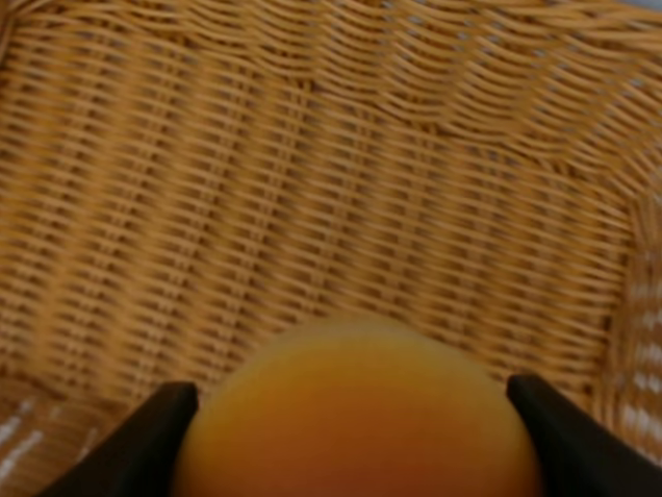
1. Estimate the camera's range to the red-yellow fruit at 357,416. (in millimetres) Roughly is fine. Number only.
94
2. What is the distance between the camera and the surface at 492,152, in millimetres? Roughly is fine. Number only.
246
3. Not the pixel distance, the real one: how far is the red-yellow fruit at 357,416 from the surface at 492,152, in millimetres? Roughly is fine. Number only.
175
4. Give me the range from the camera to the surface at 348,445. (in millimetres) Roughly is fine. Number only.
91
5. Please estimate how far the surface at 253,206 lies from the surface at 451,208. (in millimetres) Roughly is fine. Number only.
77
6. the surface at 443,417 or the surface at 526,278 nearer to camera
surface at 443,417
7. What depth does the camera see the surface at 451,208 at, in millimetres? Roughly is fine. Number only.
247
